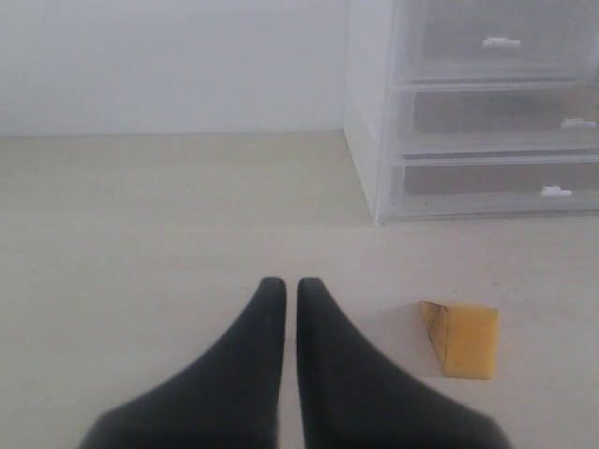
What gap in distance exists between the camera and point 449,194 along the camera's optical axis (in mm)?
478

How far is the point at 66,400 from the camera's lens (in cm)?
31.3

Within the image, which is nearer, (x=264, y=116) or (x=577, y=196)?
(x=577, y=196)

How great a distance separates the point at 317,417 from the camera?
66mm

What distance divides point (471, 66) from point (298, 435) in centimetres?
33.1

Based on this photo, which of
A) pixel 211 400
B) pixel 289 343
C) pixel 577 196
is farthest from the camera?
pixel 577 196

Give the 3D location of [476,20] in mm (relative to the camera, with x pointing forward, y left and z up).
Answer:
(389, -150, 154)

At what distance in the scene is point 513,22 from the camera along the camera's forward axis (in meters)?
0.39

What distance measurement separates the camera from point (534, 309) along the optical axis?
0.38 metres

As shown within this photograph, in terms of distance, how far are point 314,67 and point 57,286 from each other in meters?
0.40

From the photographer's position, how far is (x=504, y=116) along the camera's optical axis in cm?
43.6

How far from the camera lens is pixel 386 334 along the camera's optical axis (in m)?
0.36

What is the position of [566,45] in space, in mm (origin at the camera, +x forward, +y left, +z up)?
(402, -233, 137)

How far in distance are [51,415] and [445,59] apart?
407 millimetres

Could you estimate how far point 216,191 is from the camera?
540mm

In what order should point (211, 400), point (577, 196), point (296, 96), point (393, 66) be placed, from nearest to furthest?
point (211, 400) → point (393, 66) → point (577, 196) → point (296, 96)

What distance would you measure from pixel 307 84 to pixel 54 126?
35.6 cm

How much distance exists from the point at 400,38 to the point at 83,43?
41.1 cm

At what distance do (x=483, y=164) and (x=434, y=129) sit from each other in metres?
0.06

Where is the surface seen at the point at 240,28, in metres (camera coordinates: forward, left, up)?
(0.585, 0.073, 0.222)

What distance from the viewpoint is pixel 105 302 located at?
15.34 inches

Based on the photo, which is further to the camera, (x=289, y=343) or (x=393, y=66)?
(x=393, y=66)
